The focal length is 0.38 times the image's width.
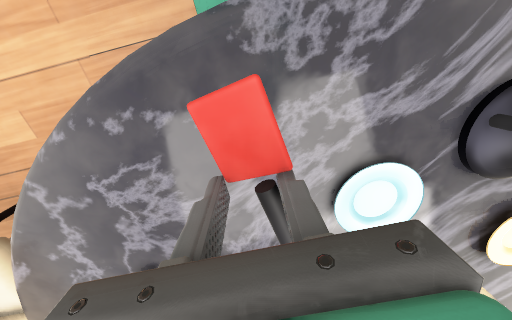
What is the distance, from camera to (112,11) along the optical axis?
2.599 feet

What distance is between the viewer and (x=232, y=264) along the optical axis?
6.0cm

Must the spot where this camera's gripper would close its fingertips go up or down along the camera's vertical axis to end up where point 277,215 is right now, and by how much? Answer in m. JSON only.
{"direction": "down", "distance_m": 0.024}

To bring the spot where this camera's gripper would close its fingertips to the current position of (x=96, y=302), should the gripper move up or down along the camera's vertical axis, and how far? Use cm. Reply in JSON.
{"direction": "down", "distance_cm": 2.5}

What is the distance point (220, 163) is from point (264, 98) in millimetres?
53

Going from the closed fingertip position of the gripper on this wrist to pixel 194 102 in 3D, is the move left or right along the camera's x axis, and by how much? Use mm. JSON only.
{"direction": "left", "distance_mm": 33}

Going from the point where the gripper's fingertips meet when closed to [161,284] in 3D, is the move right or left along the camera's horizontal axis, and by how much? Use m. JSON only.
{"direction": "left", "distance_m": 0.024}

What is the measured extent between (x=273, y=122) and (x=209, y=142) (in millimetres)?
44

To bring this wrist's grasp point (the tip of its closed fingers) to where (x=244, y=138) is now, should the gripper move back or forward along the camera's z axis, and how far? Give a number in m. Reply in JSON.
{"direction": "back", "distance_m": 0.028}

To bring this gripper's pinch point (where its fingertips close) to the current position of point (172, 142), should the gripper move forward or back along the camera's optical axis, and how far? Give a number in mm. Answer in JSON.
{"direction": "forward", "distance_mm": 82}

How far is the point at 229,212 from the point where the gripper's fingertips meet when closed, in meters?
0.137

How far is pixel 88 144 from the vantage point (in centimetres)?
23.3

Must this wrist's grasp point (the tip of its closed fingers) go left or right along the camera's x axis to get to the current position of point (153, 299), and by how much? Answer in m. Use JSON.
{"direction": "left", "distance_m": 0.024}

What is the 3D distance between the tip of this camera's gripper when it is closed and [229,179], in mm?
18

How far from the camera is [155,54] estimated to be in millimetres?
199

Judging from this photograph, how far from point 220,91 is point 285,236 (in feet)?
0.362

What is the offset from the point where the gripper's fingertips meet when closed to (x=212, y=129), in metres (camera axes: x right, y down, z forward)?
(-0.024, -0.034, -0.025)

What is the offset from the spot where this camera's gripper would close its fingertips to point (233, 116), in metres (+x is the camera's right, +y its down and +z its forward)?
(-0.010, -0.040, -0.033)

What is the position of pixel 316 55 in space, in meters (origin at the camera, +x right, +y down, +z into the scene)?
(0.059, -0.102, 0.202)

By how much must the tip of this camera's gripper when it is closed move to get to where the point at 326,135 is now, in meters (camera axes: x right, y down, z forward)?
(0.083, -0.043, 0.083)
